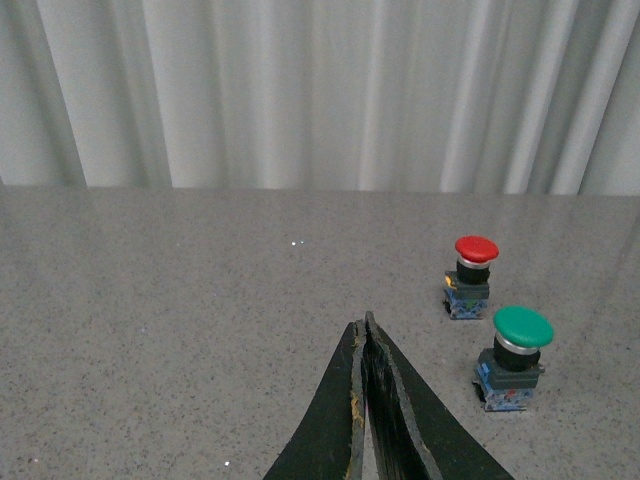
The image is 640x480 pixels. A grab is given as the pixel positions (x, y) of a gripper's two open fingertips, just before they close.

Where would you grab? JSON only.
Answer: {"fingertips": [[471, 337], [558, 371]]}

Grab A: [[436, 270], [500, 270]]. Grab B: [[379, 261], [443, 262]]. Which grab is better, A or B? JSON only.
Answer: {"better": "A", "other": "finger_hits_object"}

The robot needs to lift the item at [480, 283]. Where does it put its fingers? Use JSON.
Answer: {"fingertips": [[439, 265], [503, 280]]}

